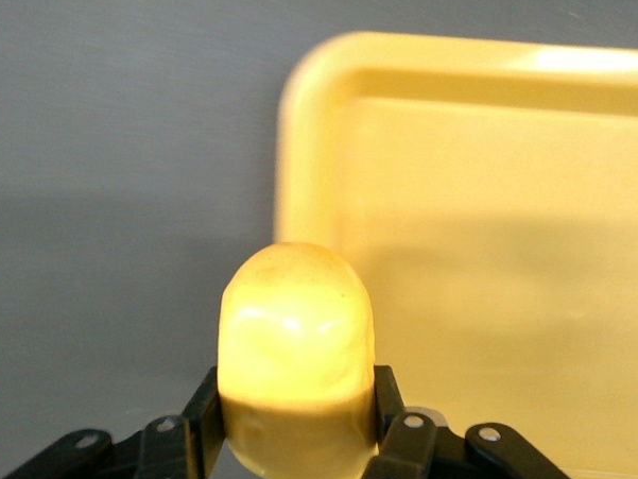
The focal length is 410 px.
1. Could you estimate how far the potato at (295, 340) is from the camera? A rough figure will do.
12 cm
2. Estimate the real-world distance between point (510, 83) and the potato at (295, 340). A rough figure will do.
16 cm
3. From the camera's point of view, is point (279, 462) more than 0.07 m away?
Yep
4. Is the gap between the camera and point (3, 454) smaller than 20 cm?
Nope
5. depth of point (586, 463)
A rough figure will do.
25 cm
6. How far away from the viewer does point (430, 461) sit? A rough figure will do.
10 cm
